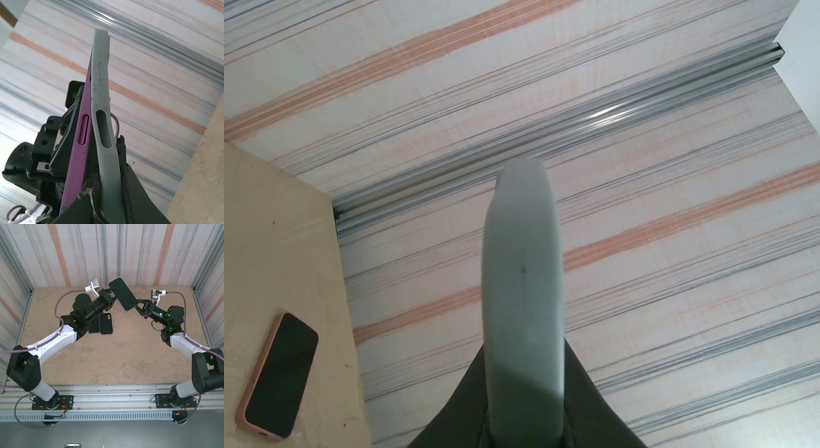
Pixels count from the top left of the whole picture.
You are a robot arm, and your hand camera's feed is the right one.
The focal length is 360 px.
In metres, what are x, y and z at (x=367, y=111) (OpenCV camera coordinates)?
(-0.230, -0.168, 0.553)

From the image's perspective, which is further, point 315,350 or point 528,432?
point 315,350

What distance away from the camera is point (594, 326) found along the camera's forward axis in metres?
0.651

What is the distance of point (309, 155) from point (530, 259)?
0.651m

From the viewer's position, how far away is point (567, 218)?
0.712m

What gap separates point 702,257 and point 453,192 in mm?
499

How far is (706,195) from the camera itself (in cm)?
68.5

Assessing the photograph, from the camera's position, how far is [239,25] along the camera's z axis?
1.248 ft

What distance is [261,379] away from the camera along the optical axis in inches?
16.68

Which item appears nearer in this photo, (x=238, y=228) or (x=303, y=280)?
(x=238, y=228)

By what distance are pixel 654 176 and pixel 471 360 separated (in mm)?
494

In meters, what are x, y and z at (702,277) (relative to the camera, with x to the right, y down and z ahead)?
(0.330, 0.100, 0.647)

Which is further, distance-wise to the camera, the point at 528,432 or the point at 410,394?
the point at 410,394

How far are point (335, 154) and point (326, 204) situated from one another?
131 mm

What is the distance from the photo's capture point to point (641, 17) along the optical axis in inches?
21.60

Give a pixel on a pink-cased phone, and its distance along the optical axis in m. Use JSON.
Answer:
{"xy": [278, 375], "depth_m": 0.447}

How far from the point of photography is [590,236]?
697 millimetres

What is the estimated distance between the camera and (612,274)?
26.42 inches
